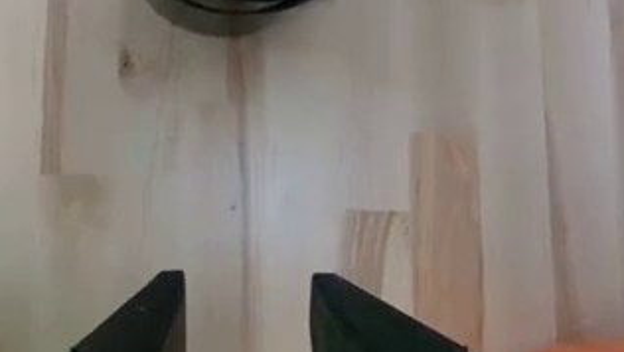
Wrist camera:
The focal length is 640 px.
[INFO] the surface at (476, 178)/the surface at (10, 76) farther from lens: the surface at (476, 178)
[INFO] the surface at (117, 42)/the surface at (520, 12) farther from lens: the surface at (520, 12)
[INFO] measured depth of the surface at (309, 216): 38 centimeters
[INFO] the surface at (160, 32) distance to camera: 38 centimeters
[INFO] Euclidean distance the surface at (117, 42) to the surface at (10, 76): 7 centimeters
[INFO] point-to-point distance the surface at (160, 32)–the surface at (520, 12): 23 centimeters
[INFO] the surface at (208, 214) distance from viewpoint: 37 centimeters
